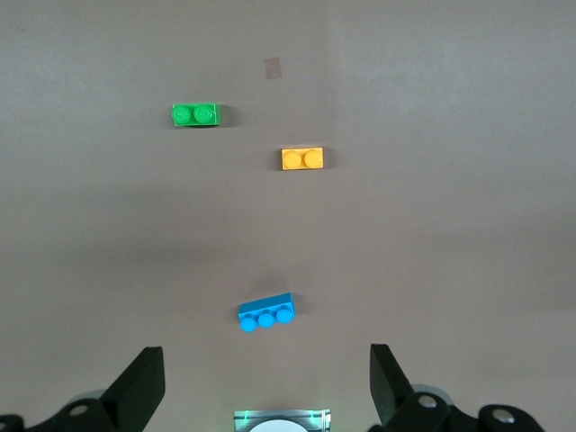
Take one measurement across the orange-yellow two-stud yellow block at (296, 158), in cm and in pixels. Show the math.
Real size ≈ 6.0 cm
Edge pixels: (283, 159), (322, 158)
Apparent size = √((322 − 283)² + (159 − 158)²) = 39 px
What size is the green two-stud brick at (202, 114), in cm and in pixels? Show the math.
Real size ≈ 6.7 cm
Edge pixels: (173, 116), (220, 114)
Apparent size = √((220 − 173)² + (116 − 114)²) = 47 px
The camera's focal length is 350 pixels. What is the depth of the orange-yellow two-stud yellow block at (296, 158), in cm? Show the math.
Distance = focal length × real size / apparent size = 350 × 6.0 / 39 = 53.8 cm
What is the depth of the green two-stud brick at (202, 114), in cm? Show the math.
Distance = focal length × real size / apparent size = 350 × 6.7 / 47 = 49.9 cm
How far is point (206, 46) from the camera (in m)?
0.523
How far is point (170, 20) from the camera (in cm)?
51.4
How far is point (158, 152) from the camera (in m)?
0.563
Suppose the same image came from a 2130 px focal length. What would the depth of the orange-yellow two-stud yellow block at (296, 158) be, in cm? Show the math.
Distance = focal length × real size / apparent size = 2130 × 6.0 / 39 = 327.7 cm
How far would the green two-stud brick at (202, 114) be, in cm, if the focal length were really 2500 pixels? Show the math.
Distance = focal length × real size / apparent size = 2500 × 6.7 / 47 = 356.4 cm
